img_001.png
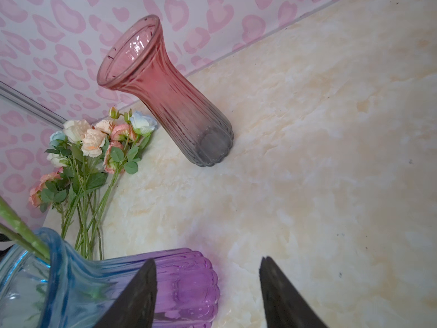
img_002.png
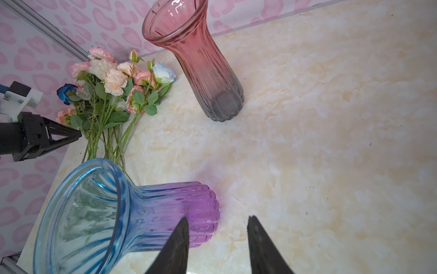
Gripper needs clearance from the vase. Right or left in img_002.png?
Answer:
right
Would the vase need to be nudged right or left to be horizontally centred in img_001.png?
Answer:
right
